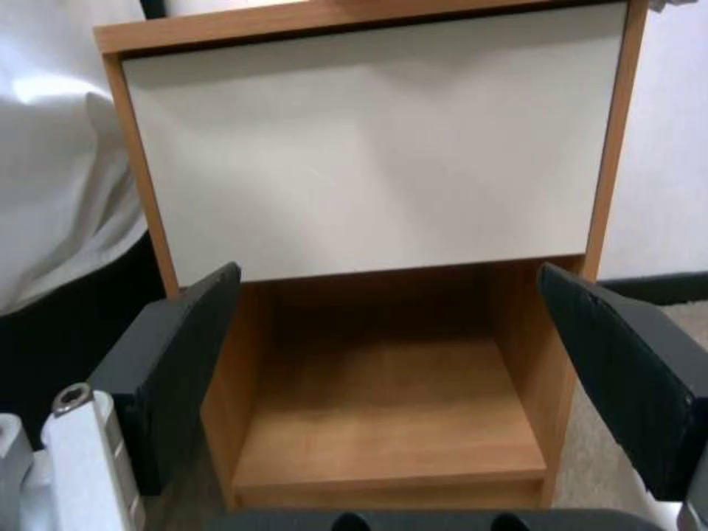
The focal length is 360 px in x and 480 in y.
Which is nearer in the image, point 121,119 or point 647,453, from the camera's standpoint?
point 647,453

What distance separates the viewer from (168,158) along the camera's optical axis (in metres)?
0.263

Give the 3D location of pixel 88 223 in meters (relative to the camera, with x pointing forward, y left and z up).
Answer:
(0.301, 0.225, 0.027)

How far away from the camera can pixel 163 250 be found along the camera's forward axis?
0.965 ft

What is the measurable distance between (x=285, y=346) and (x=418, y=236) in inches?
14.33

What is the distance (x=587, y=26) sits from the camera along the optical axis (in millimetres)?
228

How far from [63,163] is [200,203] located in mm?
116

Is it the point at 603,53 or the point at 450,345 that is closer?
the point at 603,53

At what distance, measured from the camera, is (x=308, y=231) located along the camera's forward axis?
0.282m

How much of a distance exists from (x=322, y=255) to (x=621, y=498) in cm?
45.3

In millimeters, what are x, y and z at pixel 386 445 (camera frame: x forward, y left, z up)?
(443, -38, -166)

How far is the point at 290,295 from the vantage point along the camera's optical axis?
653 mm

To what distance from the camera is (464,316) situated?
59.2 centimetres

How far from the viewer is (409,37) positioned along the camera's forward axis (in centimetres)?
23.1

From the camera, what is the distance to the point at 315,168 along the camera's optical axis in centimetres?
26.4

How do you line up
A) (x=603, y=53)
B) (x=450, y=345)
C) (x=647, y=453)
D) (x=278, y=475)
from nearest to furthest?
1. (x=647, y=453)
2. (x=603, y=53)
3. (x=278, y=475)
4. (x=450, y=345)

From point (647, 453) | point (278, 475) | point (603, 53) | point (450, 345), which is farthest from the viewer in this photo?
point (450, 345)

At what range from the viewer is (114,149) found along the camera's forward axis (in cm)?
31.8

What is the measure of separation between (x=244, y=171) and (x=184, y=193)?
51 mm

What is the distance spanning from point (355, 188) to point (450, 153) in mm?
71

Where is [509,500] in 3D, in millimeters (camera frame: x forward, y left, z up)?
(421, -181, -207)

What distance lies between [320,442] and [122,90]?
35.4 cm

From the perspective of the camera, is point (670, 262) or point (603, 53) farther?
point (670, 262)
